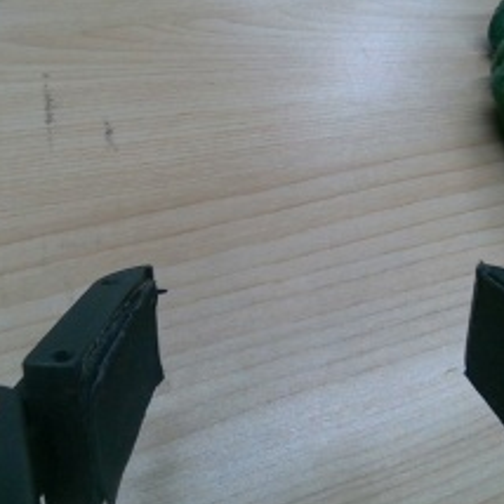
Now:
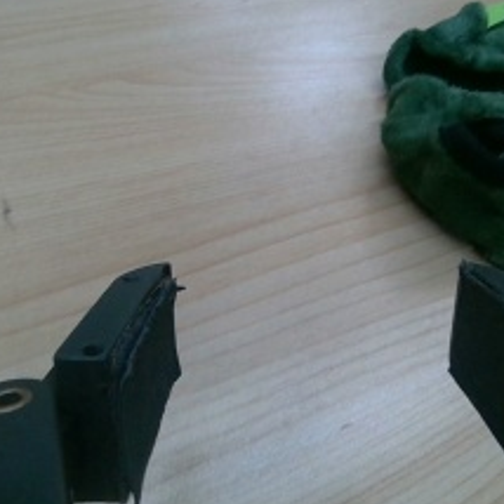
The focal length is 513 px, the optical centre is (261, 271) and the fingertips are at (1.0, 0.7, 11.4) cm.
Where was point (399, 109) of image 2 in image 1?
out of view
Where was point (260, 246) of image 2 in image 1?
[361, 188]
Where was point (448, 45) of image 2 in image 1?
out of view
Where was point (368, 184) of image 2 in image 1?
[471, 139]
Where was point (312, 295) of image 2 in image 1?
[414, 240]
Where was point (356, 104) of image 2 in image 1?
[458, 61]
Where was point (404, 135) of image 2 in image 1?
out of view
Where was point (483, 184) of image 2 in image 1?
out of view
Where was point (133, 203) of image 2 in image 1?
[233, 136]
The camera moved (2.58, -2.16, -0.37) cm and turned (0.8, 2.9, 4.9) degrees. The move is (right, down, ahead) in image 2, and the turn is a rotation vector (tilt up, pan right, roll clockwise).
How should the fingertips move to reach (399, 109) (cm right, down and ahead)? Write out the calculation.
Match in image 1: out of view, so can't triangulate
Depth by eye ≈ 21.7 cm
Right of the camera = (x − centre x) × depth ÷ focal length = (399 − 261) × 21.7 ÷ 513 = 5.8 cm
Down from the camera = (y − centre y) × depth ÷ focal length = (109 − 271) × 21.7 ÷ 513 = -6.9 cm
Offset = (right, down, depth) − fingertips = (5.8, -6.9, 21.7) − (1.0, 0.7, 11.4) = (4.8, -7.6, 10.3) cm
Between the fingers? no
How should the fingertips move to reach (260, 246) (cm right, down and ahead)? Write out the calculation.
Match in image 1: (361, 188)
Lens distortion: small
Without the rotation = (361, 188) rotated by (-0.8, -2.9, -4.9) degrees = (327, 189)
Disparity in x = 327 − 260 = 67 px
Pixels from centre = 327 − 261 = 66 px
Depth = (focal length × move right − pixels from centre × move ahead) ÷ disparity = (513 × 2.58 − 66 × (-0.37)) ÷ 67 = (1323.54 − (-24.42)) ÷ 67 = 1347.96 ÷ 67 = 20.1 cm
Right of the camera = (x − centre x) × depth ÷ focal length = (260 − 261) × 20.1 ÷ 513 = 0.0 cm
Down from the camera = (y − centre y) × depth ÷ focal length = (246 − 271) × 20.1 ÷ 513 = -1.0 cm
Offset = (right, down, depth) − fingertips = (0.0, -1.0, 20.1) − (1.0, 0.7, 11.4) = (-1.0, -1.7, 8.7) cm
Between the fingers? no
